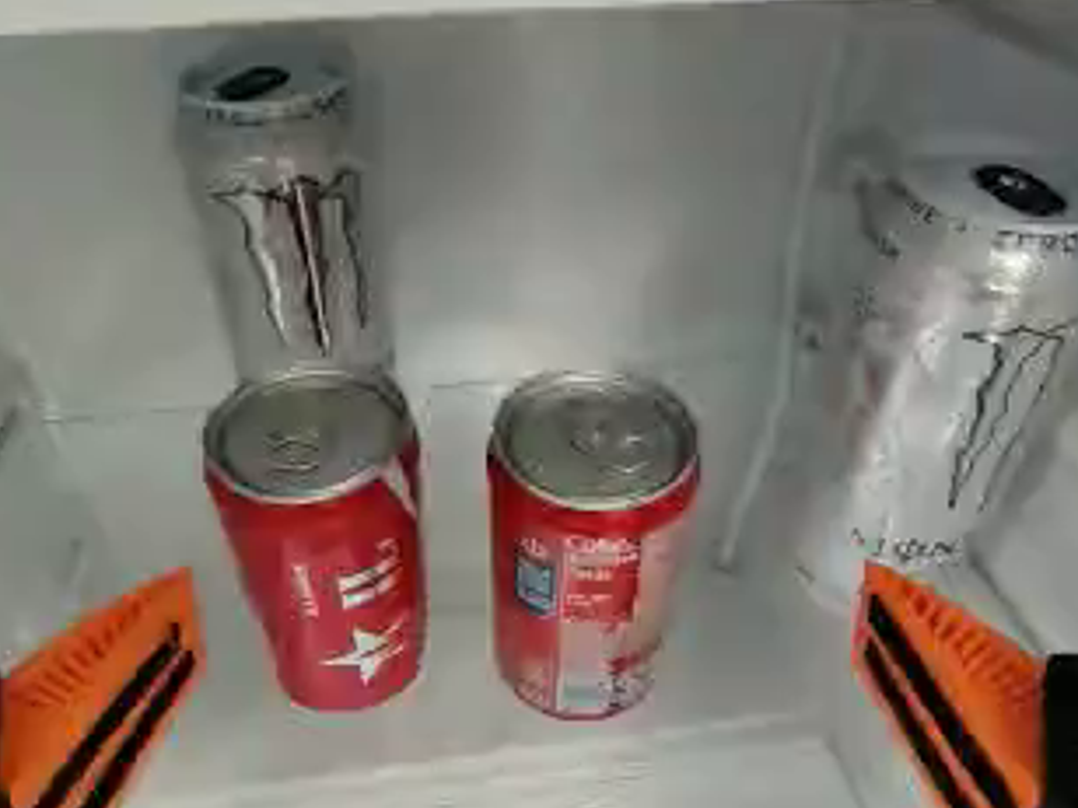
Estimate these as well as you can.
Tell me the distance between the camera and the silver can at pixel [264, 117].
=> 0.254 m
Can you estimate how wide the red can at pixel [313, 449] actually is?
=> 0.048 m
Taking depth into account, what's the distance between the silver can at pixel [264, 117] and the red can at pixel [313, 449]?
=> 0.110 m
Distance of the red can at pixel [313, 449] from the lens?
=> 0.216 m
